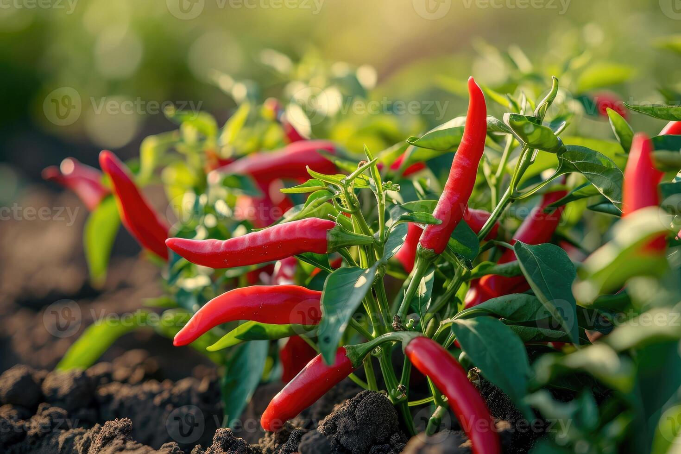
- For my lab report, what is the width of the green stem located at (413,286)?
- Looks like 4 mm.
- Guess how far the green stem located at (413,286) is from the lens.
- Roughly 394 mm.
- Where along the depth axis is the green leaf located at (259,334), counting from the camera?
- Around 423 mm.
